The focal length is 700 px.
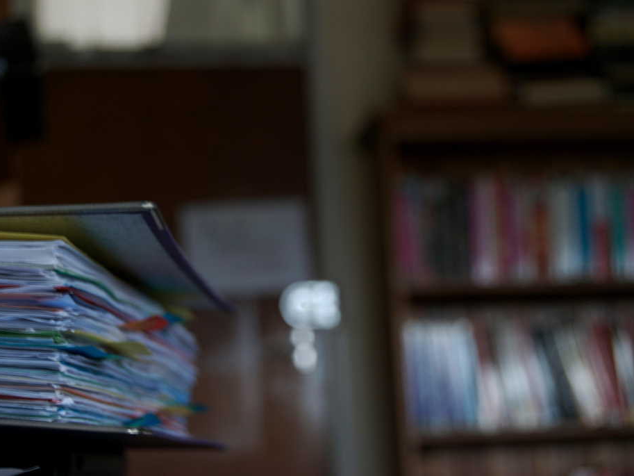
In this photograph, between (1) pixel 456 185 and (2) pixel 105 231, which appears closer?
(2) pixel 105 231

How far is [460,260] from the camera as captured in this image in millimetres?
1893

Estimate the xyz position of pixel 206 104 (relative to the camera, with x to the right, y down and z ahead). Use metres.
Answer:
(-0.35, -0.42, 2.20)

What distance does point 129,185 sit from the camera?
2.13 meters

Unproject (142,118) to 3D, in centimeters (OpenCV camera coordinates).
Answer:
(-54, -37, 217)

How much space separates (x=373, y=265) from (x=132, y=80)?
94cm

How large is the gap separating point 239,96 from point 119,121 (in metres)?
0.38

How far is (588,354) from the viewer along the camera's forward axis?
1.90 metres

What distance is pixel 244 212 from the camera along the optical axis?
2.16 m

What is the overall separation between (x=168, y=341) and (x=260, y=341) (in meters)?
1.47

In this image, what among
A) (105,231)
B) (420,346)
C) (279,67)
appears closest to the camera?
(105,231)

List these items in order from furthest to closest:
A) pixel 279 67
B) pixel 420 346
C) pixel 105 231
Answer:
pixel 279 67 > pixel 420 346 > pixel 105 231

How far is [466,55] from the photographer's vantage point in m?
1.97

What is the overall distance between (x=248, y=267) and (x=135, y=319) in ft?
5.16

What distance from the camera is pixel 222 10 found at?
2231 millimetres

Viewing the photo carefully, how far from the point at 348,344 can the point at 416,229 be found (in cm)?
44

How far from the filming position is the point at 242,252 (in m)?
2.14

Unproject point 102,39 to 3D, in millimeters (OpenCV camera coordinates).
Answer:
(-669, -617, 2176)

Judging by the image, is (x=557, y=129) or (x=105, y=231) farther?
(x=557, y=129)

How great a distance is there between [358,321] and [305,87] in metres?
0.76

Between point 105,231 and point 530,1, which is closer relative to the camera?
point 105,231

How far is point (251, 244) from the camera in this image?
2137 mm

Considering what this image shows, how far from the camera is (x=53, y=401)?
0.46 metres
